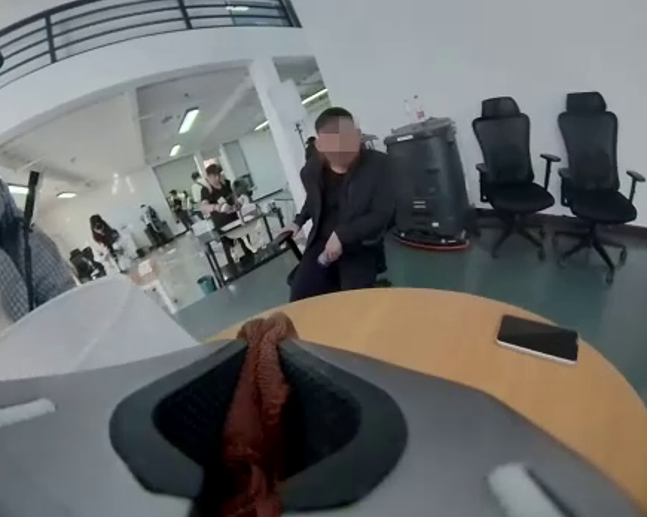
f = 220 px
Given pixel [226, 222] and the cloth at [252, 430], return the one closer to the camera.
the cloth at [252, 430]
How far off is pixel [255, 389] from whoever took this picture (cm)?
~9.5 centimeters
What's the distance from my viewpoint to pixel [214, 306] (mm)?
~2114 millimeters
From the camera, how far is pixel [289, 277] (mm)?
~1369 millimeters
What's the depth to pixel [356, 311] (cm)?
~56.8 centimeters
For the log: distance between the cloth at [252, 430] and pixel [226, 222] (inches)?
~104.4 inches
